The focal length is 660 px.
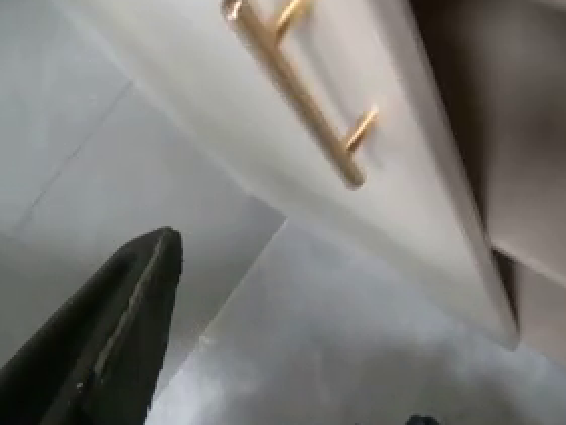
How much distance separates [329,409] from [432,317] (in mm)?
196

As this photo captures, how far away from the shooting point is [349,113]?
11.06 inches

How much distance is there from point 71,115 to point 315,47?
46.1cm

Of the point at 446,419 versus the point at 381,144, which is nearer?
the point at 381,144

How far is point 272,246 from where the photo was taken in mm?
1051

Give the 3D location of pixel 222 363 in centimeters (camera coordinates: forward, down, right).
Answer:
(101.5, 23.1, -8.9)

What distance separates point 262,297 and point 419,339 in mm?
259

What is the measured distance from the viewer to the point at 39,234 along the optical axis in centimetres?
74.4

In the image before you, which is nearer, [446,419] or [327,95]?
[327,95]

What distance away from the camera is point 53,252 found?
77.0 cm

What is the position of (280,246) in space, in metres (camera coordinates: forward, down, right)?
(1.046, 0.054, 0.000)

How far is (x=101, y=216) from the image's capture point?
0.784 meters

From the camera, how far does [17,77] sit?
0.586 m

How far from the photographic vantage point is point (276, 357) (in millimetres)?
980

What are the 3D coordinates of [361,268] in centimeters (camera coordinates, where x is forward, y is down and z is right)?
(97.8, 8.4, 11.9)

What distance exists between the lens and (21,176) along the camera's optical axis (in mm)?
674

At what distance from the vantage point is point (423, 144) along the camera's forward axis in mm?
256

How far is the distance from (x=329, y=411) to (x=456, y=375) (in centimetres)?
18.8

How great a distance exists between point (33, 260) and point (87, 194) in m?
0.093

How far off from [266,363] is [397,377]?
0.668 ft
